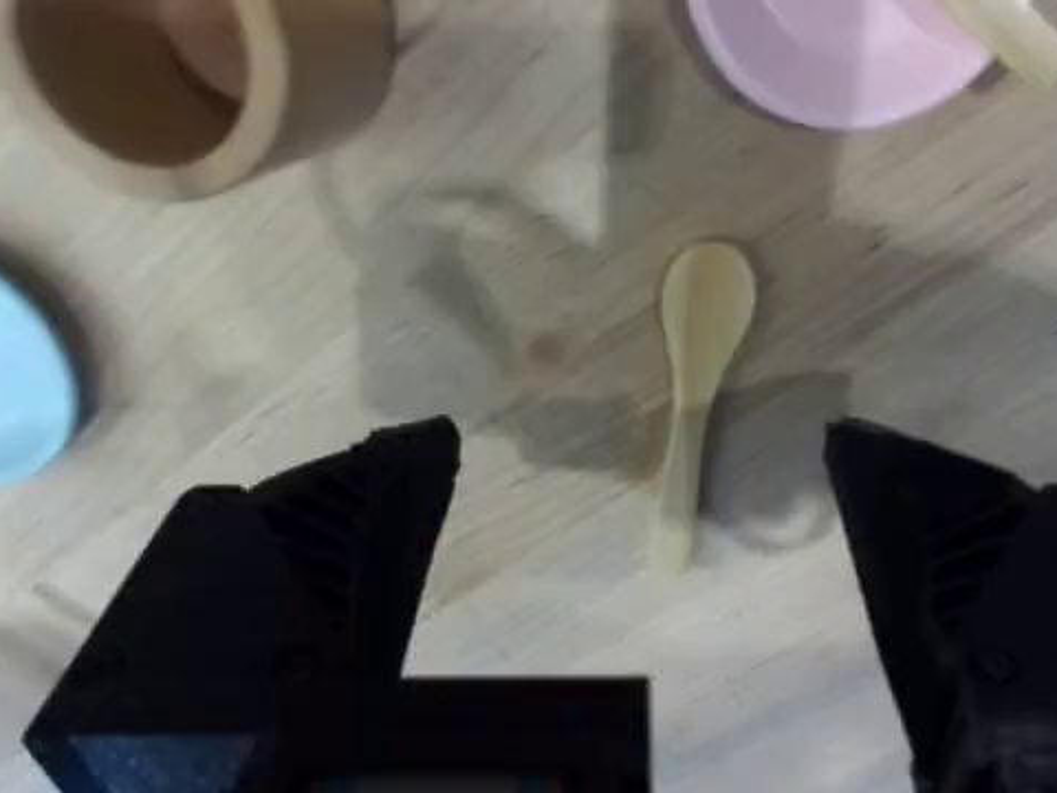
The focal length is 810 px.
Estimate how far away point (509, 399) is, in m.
0.24
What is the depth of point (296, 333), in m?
0.23
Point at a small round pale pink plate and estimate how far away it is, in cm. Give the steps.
Location: (844, 64)
Edges: (718, 64), (985, 64)
Size in pixels = 985 − 718 = 267 px
Physical size ≈ 6.0 cm
Distance from the camera = focal length × physical size ÷ size in pixels = 810 × 6.0 ÷ 267 = 18.2 cm
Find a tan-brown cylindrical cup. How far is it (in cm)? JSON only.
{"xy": [183, 91], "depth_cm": 18.8}
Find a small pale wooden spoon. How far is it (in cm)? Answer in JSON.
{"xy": [707, 289], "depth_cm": 21.7}
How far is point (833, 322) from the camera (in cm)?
22.3
